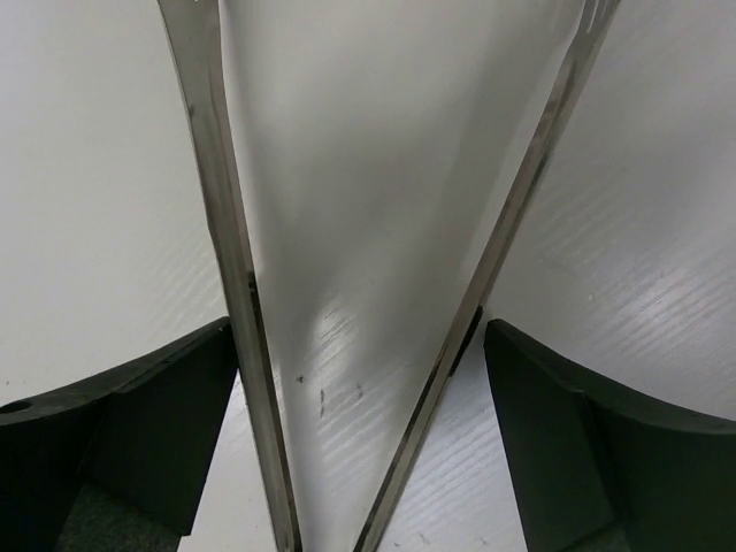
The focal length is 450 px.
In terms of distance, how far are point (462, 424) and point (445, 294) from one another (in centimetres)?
4.8

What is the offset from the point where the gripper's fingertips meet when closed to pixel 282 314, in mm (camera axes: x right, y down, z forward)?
(-28, -5, 8)

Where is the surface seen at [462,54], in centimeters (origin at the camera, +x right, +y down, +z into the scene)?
(2.5, -6.5, 13.5)

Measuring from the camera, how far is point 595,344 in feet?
0.483

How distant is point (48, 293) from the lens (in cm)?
16.6

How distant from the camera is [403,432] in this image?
0.161 meters

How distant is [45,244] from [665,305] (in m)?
0.214

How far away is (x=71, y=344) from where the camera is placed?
0.170 m

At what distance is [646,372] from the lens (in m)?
0.147

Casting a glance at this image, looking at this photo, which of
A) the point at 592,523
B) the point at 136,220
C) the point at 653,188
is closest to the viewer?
the point at 592,523

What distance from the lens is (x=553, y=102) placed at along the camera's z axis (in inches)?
5.28

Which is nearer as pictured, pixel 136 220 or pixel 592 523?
pixel 592 523

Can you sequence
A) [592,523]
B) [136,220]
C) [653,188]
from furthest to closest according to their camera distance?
[136,220] → [653,188] → [592,523]

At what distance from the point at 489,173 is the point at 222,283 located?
0.318 feet

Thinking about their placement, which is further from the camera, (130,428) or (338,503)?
(338,503)

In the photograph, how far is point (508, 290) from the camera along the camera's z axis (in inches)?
5.78

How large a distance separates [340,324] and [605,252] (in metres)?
0.089

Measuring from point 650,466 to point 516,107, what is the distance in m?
0.108

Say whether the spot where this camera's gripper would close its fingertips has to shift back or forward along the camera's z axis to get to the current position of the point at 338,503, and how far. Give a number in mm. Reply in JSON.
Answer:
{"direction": "forward", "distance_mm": 21}

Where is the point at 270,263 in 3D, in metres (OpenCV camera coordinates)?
(-0.037, -0.003, 0.154)

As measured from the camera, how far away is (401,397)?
15.9 cm

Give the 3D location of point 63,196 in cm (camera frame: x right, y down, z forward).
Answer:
(-11.1, -2.7, 15.8)

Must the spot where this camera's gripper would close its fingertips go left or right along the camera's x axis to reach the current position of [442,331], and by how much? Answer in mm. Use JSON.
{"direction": "right", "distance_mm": 27}

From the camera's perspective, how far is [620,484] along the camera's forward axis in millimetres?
66

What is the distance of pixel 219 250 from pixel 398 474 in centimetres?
10.3

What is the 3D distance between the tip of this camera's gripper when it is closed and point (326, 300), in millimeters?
16

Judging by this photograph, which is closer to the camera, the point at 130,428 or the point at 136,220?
the point at 130,428
